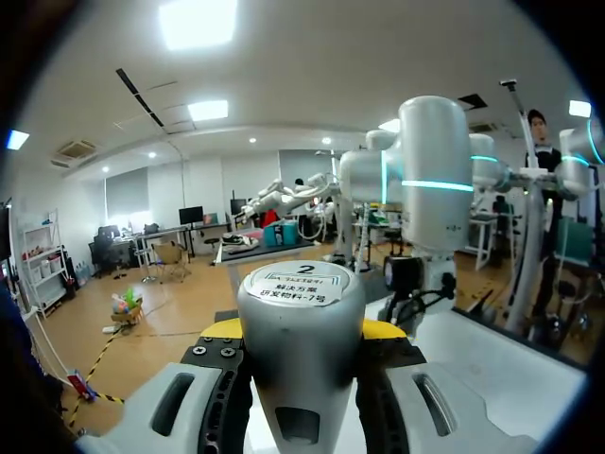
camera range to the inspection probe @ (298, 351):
0.06 metres
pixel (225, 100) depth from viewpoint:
2.15 metres
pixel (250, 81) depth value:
1.89 metres
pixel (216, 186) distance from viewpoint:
4.49 metres
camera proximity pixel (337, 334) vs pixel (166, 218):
pixel (337, 334)
